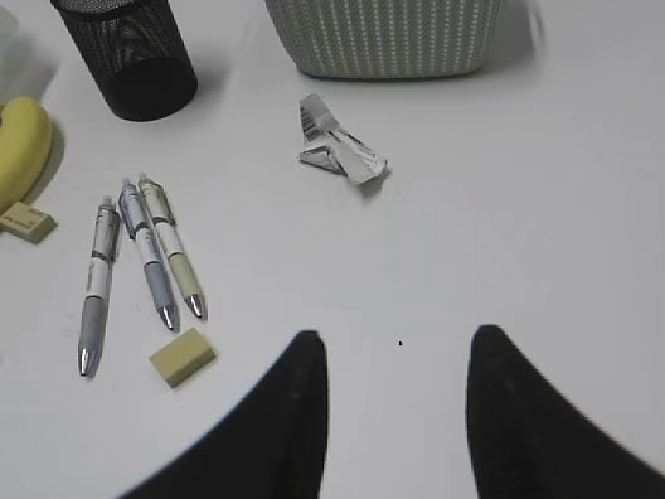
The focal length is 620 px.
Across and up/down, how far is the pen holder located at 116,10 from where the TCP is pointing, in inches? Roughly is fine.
7 left, then 2 up

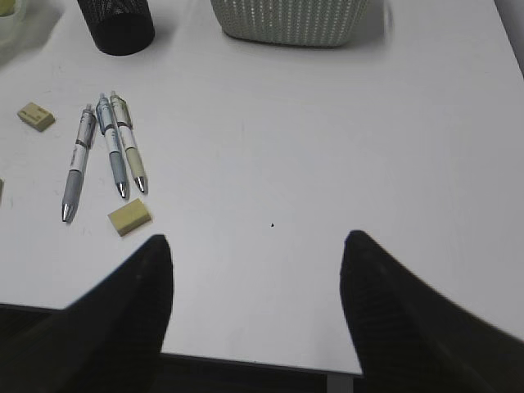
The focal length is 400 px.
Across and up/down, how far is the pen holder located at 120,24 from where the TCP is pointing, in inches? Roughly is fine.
6 left, then 2 up

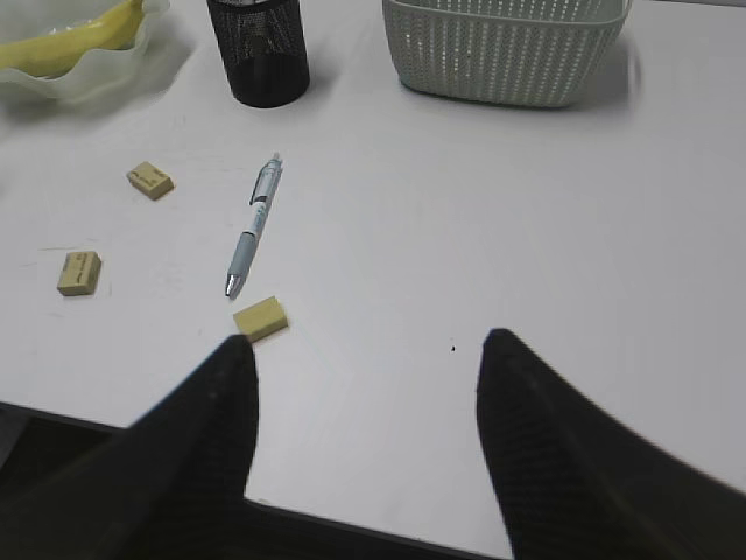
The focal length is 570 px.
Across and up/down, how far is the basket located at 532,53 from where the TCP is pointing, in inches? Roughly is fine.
5 right, then 1 up

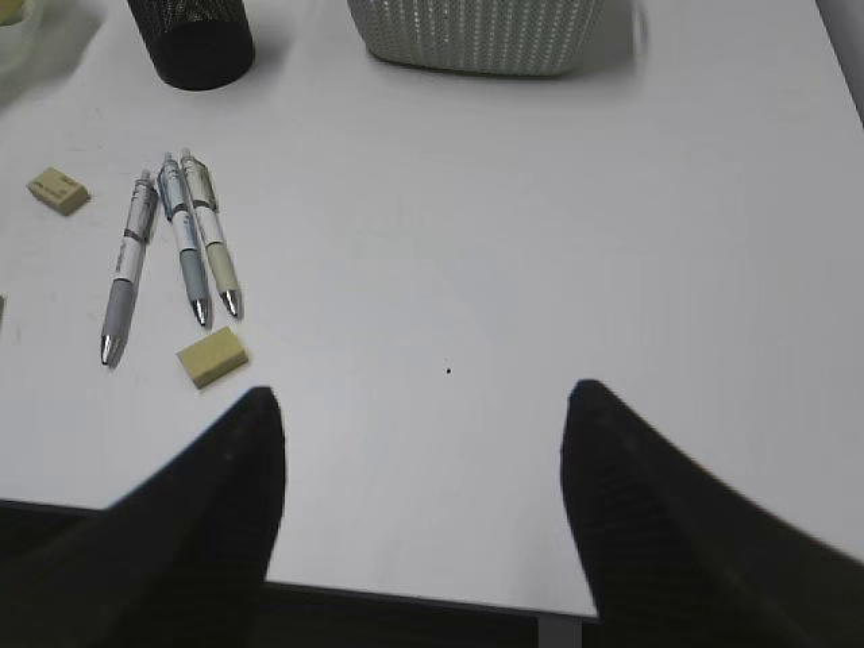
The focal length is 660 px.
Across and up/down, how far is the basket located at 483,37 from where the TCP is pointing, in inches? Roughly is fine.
2 right, then 2 up

